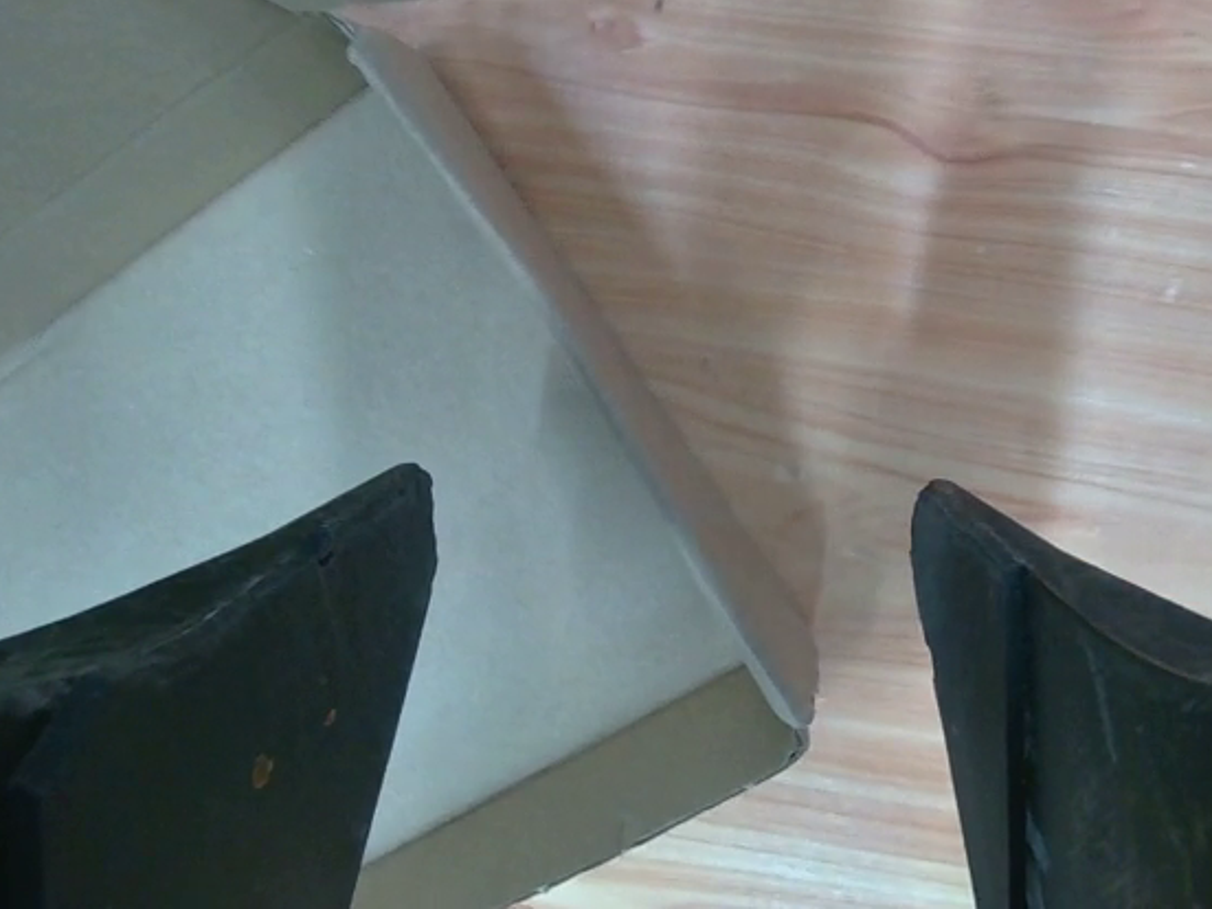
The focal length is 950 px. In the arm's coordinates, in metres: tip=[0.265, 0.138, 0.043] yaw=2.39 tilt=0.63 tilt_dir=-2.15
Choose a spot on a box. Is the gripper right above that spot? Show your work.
Box: pixel (185, 288)
Spot straight below the gripper: (699, 432)
Offset right in the picture ≈ -0.098 m
Offset up in the picture ≈ 0.027 m
Picture right, in the arm's axes = (cos(yaw), sin(yaw)) = (cos(2.39), sin(2.39)) = (-0.731, 0.683)
Picture up, in the arm's axes = (-sin(yaw), cos(yaw)) = (-0.683, -0.731)
Move = offset right × picture right + offset up × picture up = -0.098 × (-0.731, 0.683) + 0.027 × (-0.683, -0.731) = (0.053, -0.087) m
New position = tip + move = (0.265, 0.138) + (0.053, -0.087) = (0.318, 0.051) m
Distance to move = √(0.053² + (-0.087)²) = 0.102 m
Lined up (within 0.02 m)? 0.102 ≥ 0.02, so no
